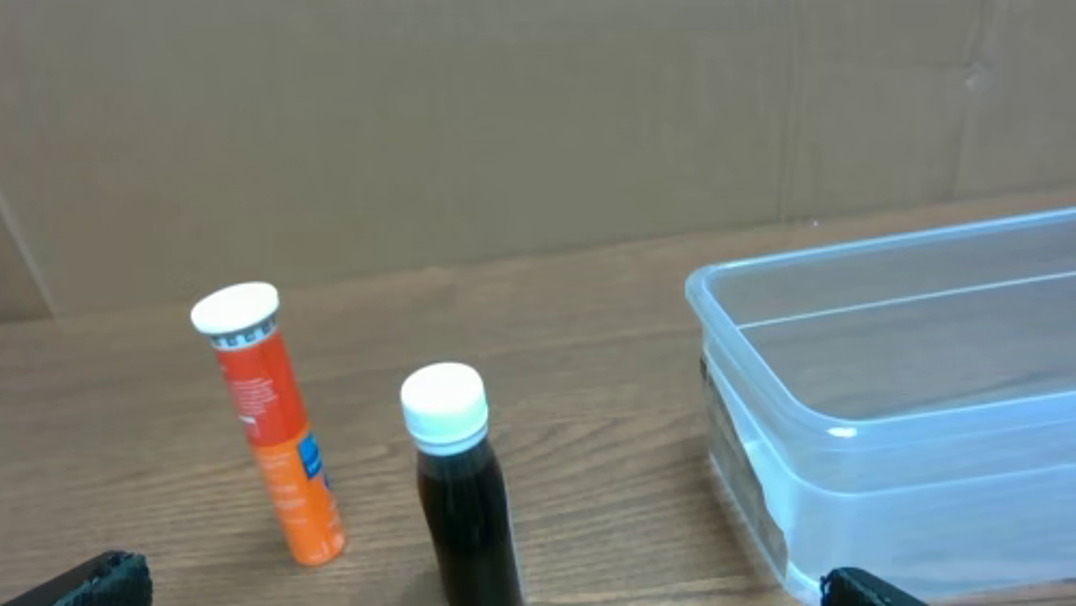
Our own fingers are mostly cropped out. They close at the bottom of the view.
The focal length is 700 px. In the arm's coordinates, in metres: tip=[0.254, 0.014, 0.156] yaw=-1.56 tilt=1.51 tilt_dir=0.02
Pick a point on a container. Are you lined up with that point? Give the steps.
Container: pixel (935, 362)
Where the gripper would land if lowered vertically: below the picture
Error right in the picture ≈ 0.219 m
Error up in the picture ≈ 0.242 m
Picture right, in the arm's axes = (cos(yaw), sin(yaw)) = (cos(-1.56), sin(-1.56)) = (0.011, -1.000)
Picture up, in the arm's axes = (-sin(yaw), cos(yaw)) = (1.000, 0.011)
Move = error right × picture right + error up × picture up = 0.219 × (0.011, -1.000) + 0.242 × (1.000, 0.011) = (0.244, -0.216) m
New position = tip + move = (0.254, 0.014) + (0.244, -0.216) = (0.498, -0.202) m
Length of the move = √(0.244² + (-0.216)²) = 0.326 m
Lined up (within 0.02 m)? 0.326 ≥ 0.02, so no
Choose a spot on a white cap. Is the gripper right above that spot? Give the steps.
White cap: pixel (443, 390)
Where the gripper would land if lowered vertically: below the picture
Error right in the picture ≈ -0.021 m
Error up in the picture ≈ 0.138 m
Picture right, in the arm's axes = (cos(yaw), sin(yaw)) = (cos(-1.56), sin(-1.56)) = (0.011, -1.000)
Picture up, in the arm's axes = (-sin(yaw), cos(yaw)) = (1.000, 0.011)
Move = error right × picture right + error up × picture up = -0.021 × (0.011, -1.000) + 0.138 × (1.000, 0.011) = (0.138, 0.023) m
New position = tip + move = (0.254, 0.014) + (0.138, 0.023) = (0.392, 0.037) m
Length of the move = √(0.138² + 0.023²) = 0.140 m
Lined up (within 0.02 m)? 0.140 ≥ 0.02, so no
